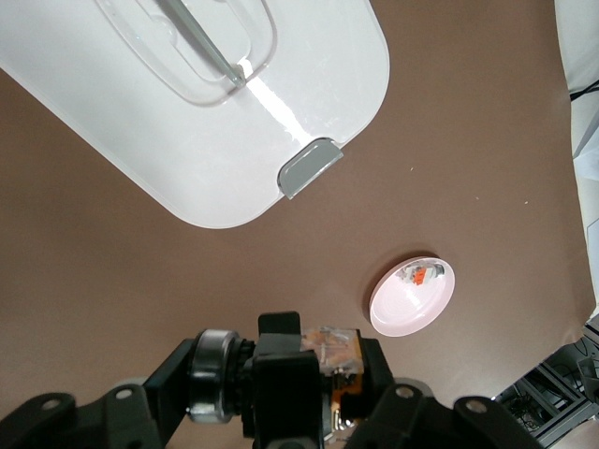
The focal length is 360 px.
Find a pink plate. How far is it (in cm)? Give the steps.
Pixel: (404, 306)
Endpoints: (377, 330), (445, 262)
Size in pixels = sqrt((445 - 377)**2 + (330 - 262)**2) = 96 px
Real size ~ 18.2 cm
Distance from the camera = focal length * real size / size in pixels = 360 * 18.2 / 96 = 68.2 cm
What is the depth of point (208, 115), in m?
0.282
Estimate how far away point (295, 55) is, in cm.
28.3
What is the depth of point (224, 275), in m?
0.541
